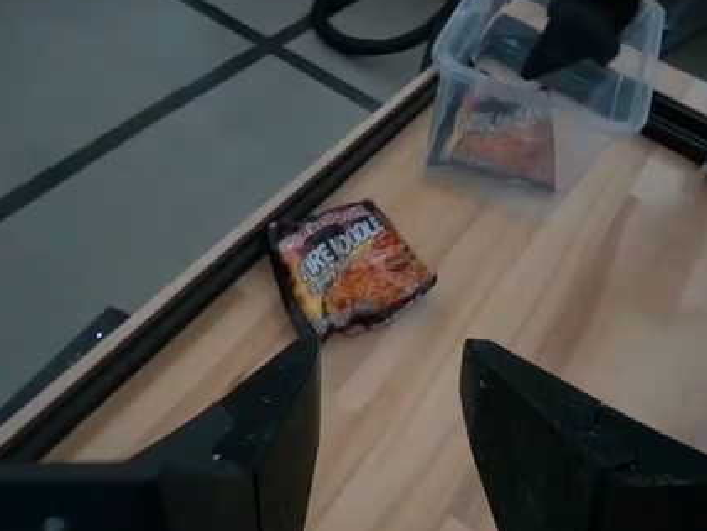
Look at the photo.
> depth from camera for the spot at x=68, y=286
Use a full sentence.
The spot at x=68, y=286 is at a depth of 139 centimetres.
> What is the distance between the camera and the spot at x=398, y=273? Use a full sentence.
From the viewpoint of this photo, the spot at x=398, y=273 is 47 centimetres away.
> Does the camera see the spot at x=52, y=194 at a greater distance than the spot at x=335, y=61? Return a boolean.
False
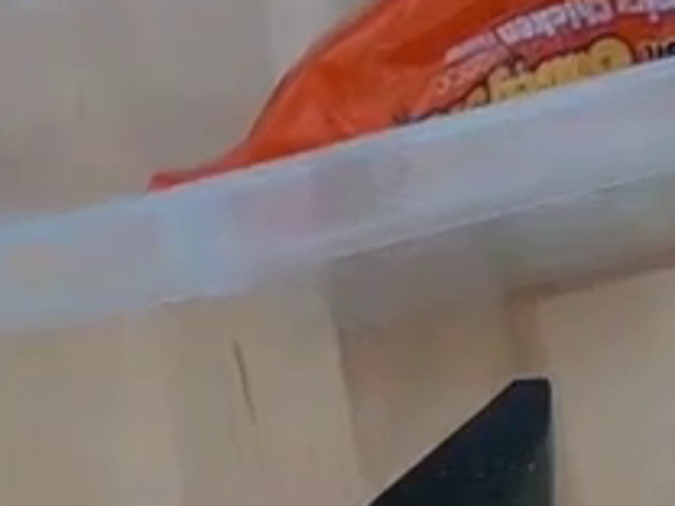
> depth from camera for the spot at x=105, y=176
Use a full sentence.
The spot at x=105, y=176 is at a depth of 31 centimetres.
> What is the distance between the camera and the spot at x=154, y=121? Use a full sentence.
From the viewpoint of this photo, the spot at x=154, y=121 is 31 centimetres away.
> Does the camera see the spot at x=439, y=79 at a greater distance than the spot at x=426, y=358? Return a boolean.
False
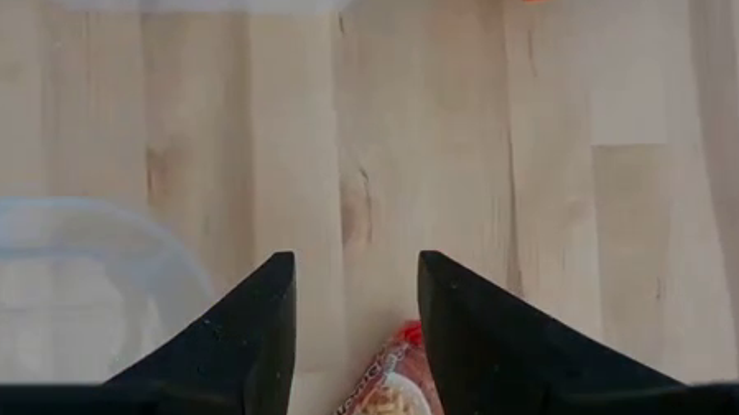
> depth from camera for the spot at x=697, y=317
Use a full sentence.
The spot at x=697, y=317 is at a depth of 31 centimetres.
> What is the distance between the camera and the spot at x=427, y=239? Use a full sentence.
From the viewpoint of this photo, the spot at x=427, y=239 is 28 centimetres away.
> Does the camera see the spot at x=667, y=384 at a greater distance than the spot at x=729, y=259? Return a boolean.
False
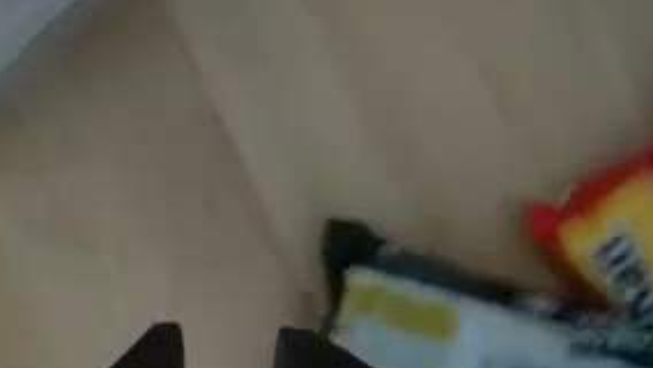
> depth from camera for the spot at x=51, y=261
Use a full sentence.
The spot at x=51, y=261 is at a depth of 27 centimetres.
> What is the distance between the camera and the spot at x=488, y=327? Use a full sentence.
From the viewpoint of this photo, the spot at x=488, y=327 is 27 centimetres away.
